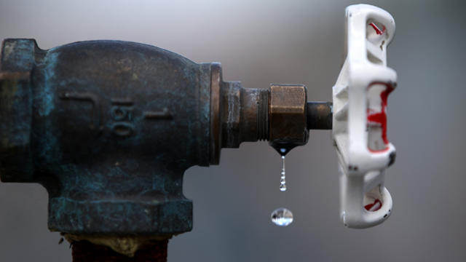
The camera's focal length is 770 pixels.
The picture puts the white valve handle at pixel (365,118) at a depth of 24 centimetres.
The real-world length of the white valve handle at pixel (365,118) comes to approximately 7 centimetres.
distance from the white valve handle at pixel (365,118) to the threaded pipe section at pixel (263,115) is roughly 4 centimetres
The span of the threaded pipe section at pixel (263,115) along its longest direction is 2 centimetres.
In the real world, the longest dimension of the brass hex nut at pixel (287,114) is about 2 centimetres.
